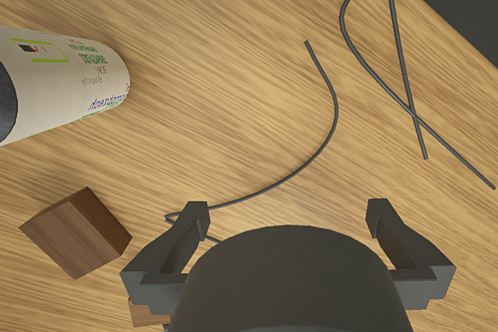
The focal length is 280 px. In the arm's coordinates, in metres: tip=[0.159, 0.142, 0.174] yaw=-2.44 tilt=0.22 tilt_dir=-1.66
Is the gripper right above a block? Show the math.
Block: pixel (78, 233)
Where the gripper would land: (269, 154)
Offset right in the picture ≈ -0.166 m
Offset up in the picture ≈ -0.049 m
Picture right, in the arm's axes = (cos(yaw), sin(yaw)) = (cos(-2.44), sin(-2.44)) = (-0.764, -0.645)
Picture up, in the arm's axes = (-sin(yaw), cos(yaw)) = (0.645, -0.764)
Move = offset right × picture right + offset up × picture up = -0.166 × (-0.764, -0.645) + (-0.049) × (0.645, -0.764) = (0.095, 0.145) m
Target = tip + move = (0.159, 0.142) + (0.095, 0.145) = (0.254, 0.287) m
Distance to move = √(0.095² + 0.145²) = 0.173 m
Lined up (within 0.02 m)? 0.173 ≥ 0.02, so no
